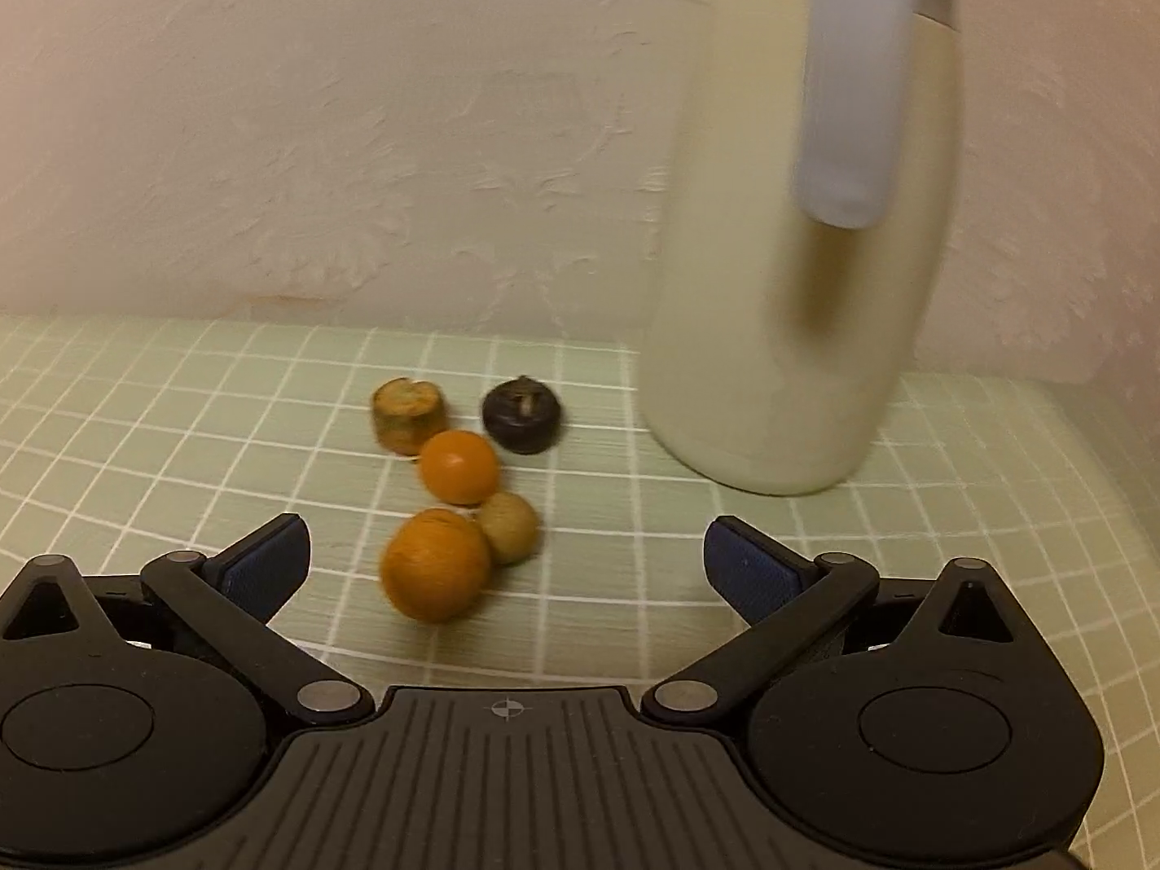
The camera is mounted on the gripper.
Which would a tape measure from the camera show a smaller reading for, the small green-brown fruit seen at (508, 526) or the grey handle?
the grey handle

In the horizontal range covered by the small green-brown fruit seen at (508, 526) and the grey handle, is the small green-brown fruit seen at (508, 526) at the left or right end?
left

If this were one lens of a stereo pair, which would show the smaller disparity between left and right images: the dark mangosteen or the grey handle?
the dark mangosteen

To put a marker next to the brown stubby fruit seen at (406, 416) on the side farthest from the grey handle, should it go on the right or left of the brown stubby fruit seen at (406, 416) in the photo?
left

